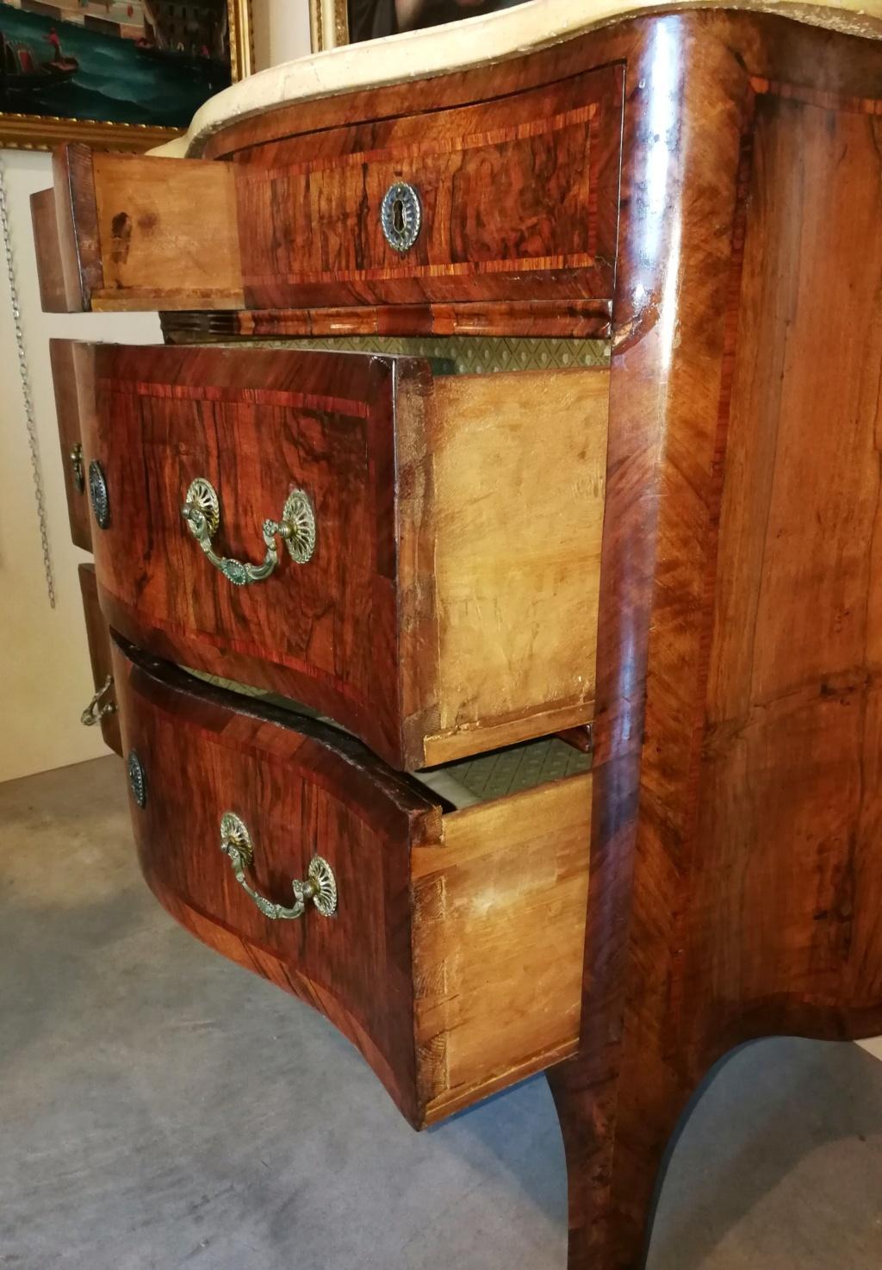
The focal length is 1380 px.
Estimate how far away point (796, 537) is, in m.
1.085
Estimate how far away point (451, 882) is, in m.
1.003
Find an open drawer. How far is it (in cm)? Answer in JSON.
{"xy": [366, 525], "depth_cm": 93.9}
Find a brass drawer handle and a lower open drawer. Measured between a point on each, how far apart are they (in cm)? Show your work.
Brass drawer handle: at (282, 528), depth ≈ 100.6 cm
Lower open drawer: at (394, 868), depth ≈ 99.9 cm
Offset across the image ≈ 26.0 cm
Depth offset = 100.6 - 99.9 = 0.7 cm
Total distance = √(offset across the image² + depth offset²) = √(26.0² + 0.7²) = 26.0 cm
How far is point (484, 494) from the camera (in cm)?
94.1
